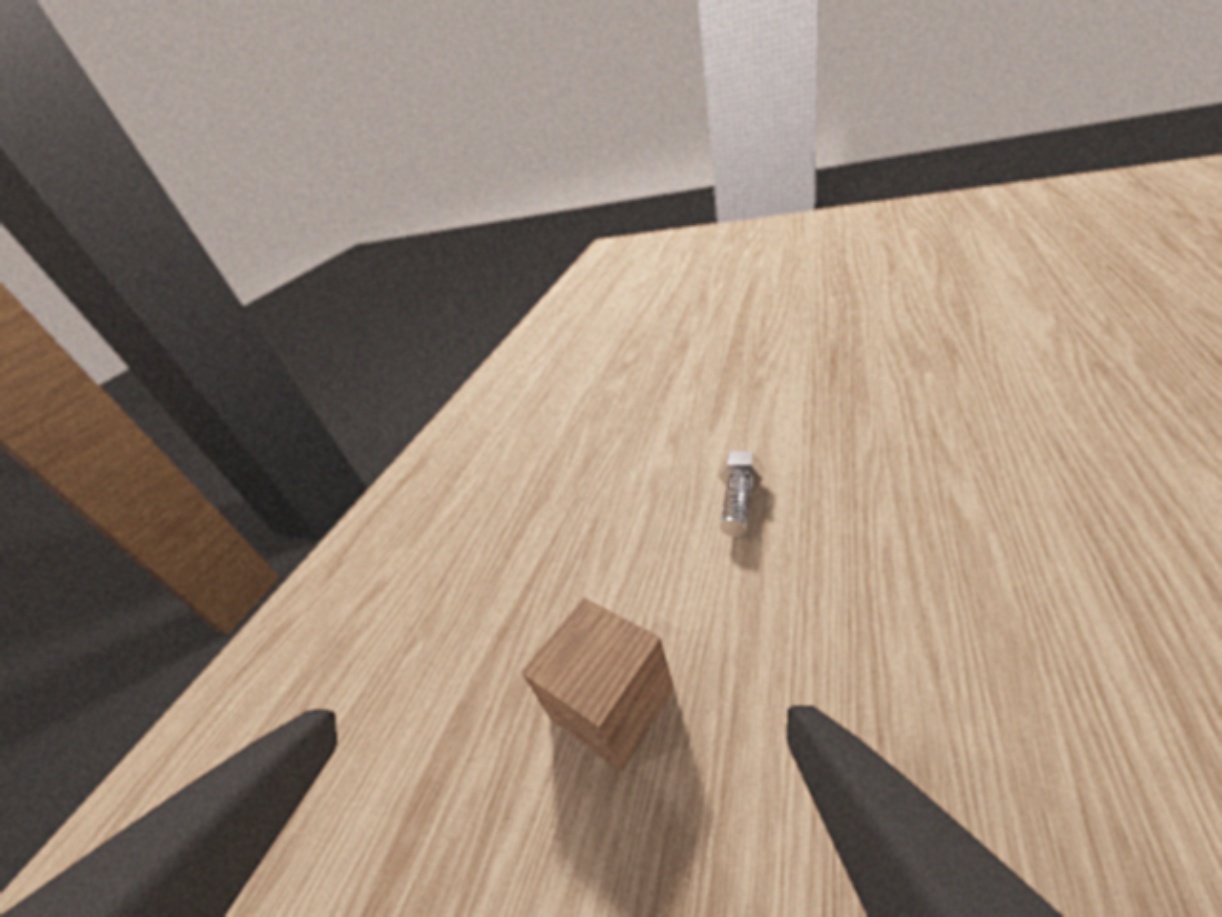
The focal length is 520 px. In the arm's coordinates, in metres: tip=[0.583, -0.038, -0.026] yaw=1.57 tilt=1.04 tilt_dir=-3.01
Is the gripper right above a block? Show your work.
Block: at (602, 681)
Going straight down, the gripper lands at: (617, 818)
Error right in the image: about 0.003 m
Error up in the image: about 0.027 m
Image right, in the arm's axes = (cos(yaw), sin(yaw)) = (cos(1.57), sin(1.57)) = (0.001, 1.000)
Image up, in the arm's axes = (-sin(yaw), cos(yaw)) = (-1.000, 0.001)
Move = error right * image right + error up * image up = 0.003 * (0.001, 1.000) + 0.027 * (-1.000, 0.001) = (-0.027, 0.003) m
Goal = tip + move = (0.583, -0.038) + (-0.027, 0.003) = (0.556, -0.035) m
Length of the move = sqrt((-0.027)^2 + 0.003^2) = 0.027 m
Lined up (within 0.02 m)? 0.027 >= 0.02, so no
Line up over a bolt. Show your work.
Bolt: at (739, 482)
Going straight down, the gripper lands at: (617, 818)
Error right in the image: about 0.066 m
Error up in the image: about 0.129 m
Image right, in the arm's axes = (cos(yaw), sin(yaw)) = (cos(1.57), sin(1.57)) = (0.001, 1.000)
Image up, in the arm's axes = (-sin(yaw), cos(yaw)) = (-1.000, 0.001)
Move = error right * image right + error up * image up = 0.066 * (0.001, 1.000) + 0.129 * (-1.000, 0.001) = (-0.129, 0.066) m
Goal = tip + move = (0.583, -0.038) + (-0.129, 0.066) = (0.454, 0.028) m
Length of the move = sqrt((-0.129)^2 + 0.066^2) = 0.145 m
Lined up already (within 0.02 m)? 0.145 >= 0.02, so no
